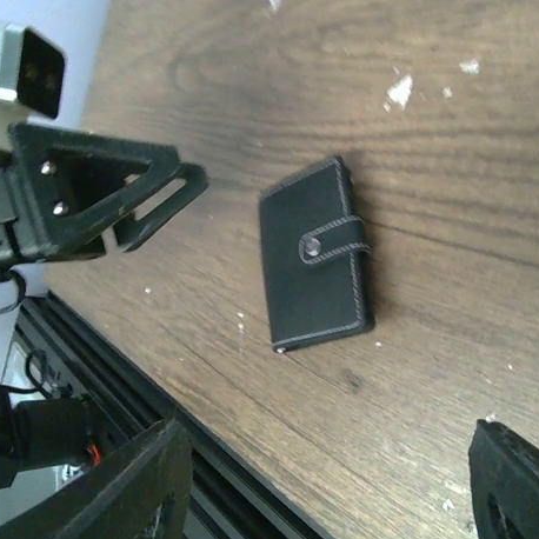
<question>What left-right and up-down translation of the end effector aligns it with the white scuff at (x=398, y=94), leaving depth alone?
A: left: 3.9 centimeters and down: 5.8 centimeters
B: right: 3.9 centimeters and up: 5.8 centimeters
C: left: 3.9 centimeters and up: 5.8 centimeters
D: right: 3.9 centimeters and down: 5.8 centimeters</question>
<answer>B</answer>
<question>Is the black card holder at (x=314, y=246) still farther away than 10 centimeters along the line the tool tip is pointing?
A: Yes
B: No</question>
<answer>A</answer>
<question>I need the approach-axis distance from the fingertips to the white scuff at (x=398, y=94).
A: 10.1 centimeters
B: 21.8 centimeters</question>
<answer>B</answer>
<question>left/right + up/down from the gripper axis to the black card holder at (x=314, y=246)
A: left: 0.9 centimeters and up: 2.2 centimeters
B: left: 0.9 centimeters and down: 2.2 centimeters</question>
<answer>B</answer>
